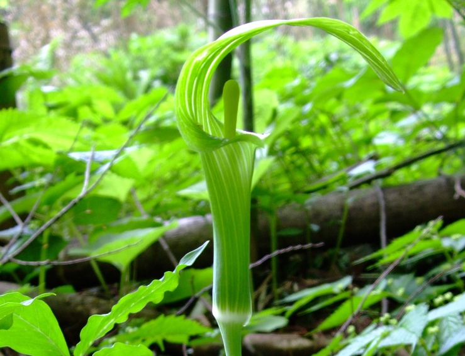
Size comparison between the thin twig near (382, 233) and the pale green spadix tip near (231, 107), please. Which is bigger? bigger is the thin twig
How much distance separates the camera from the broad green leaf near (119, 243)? About 41 centimetres.
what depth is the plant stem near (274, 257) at It's 57 centimetres away.
